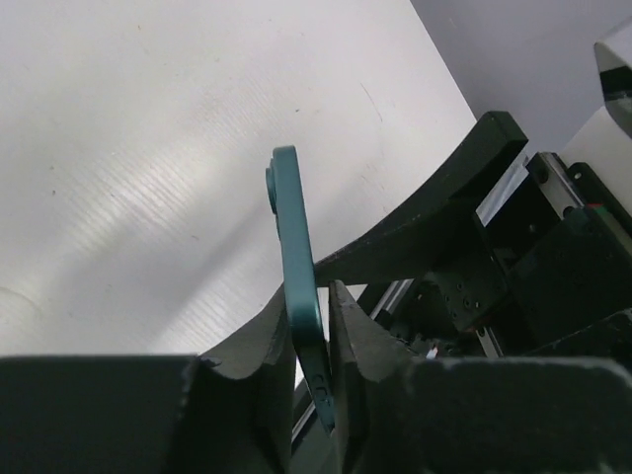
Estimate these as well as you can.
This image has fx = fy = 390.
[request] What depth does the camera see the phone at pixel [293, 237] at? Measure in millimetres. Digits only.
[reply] 109
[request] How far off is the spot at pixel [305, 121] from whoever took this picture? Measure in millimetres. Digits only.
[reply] 373
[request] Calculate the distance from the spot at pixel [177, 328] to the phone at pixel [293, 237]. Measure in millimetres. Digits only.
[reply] 235
